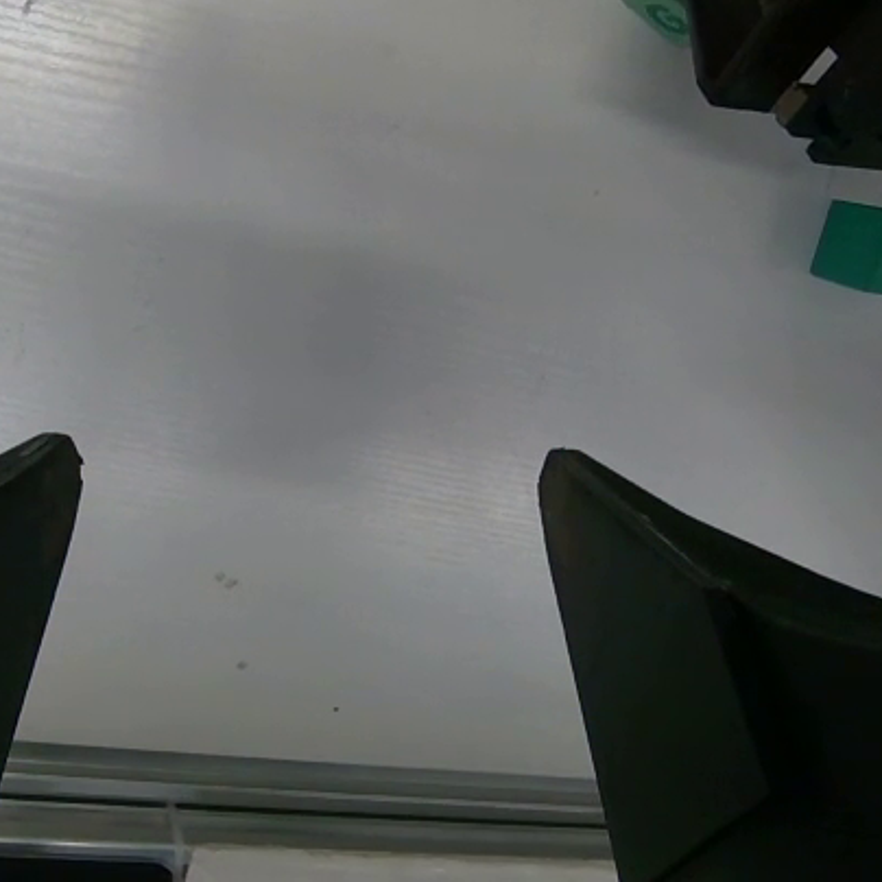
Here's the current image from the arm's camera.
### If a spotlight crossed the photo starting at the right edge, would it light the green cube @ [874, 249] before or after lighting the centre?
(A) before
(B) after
A

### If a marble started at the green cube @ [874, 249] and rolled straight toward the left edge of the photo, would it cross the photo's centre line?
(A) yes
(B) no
A

